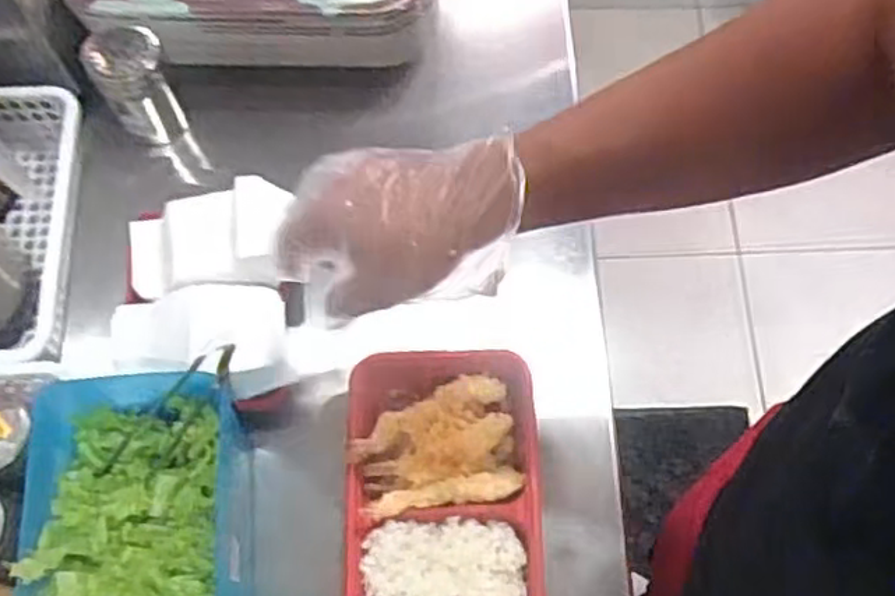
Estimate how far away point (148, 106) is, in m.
0.748
